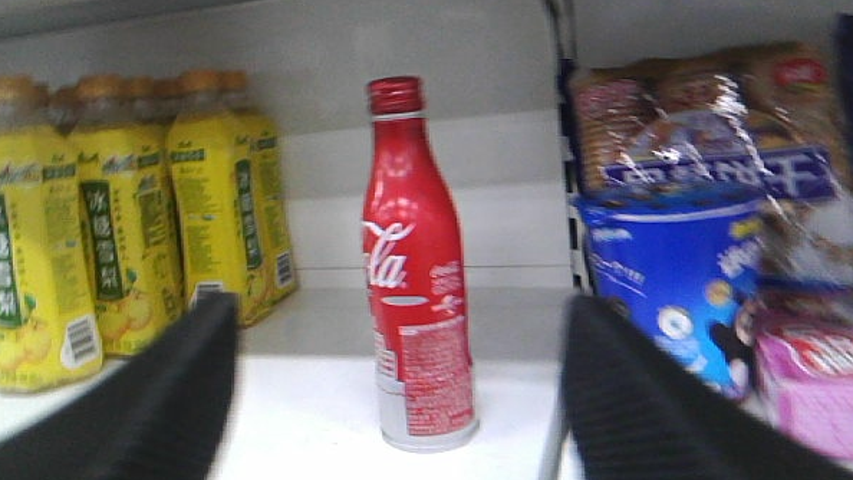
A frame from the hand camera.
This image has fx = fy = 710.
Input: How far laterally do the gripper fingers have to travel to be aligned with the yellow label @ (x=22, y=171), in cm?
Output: 25.2 cm left
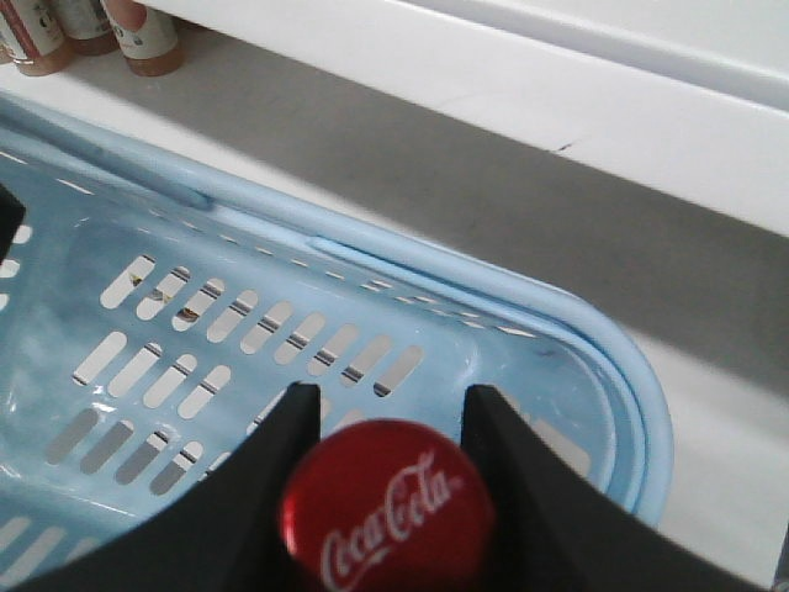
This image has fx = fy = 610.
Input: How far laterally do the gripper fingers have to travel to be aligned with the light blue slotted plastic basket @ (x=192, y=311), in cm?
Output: 11.5 cm left
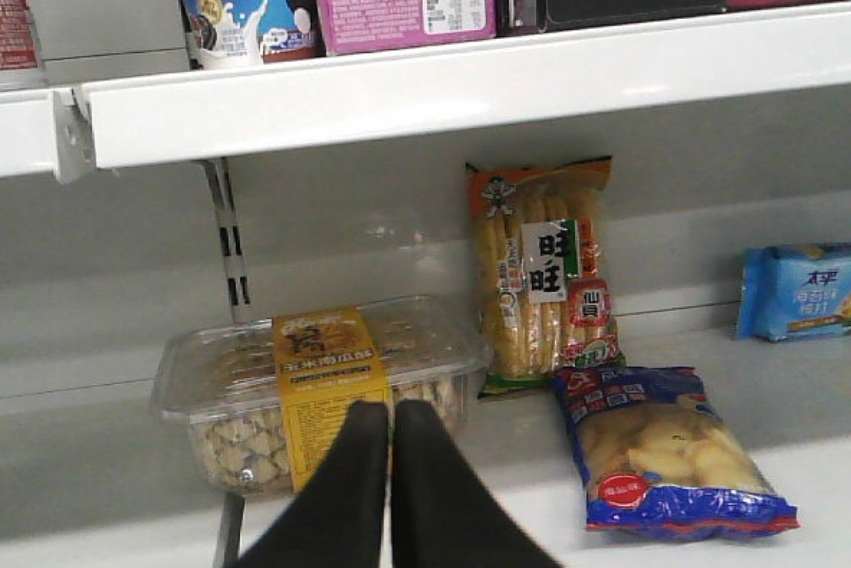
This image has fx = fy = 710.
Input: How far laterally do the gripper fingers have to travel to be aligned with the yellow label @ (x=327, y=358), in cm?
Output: 4.6 cm left
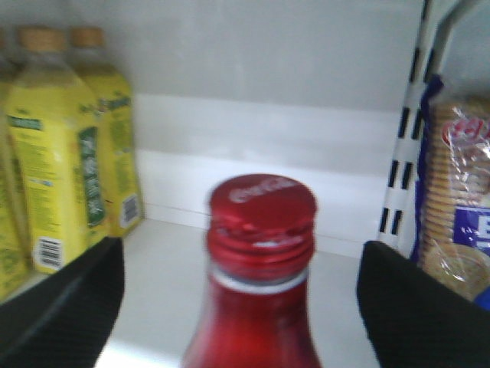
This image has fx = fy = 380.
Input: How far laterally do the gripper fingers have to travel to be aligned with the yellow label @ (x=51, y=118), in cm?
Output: 15.4 cm left
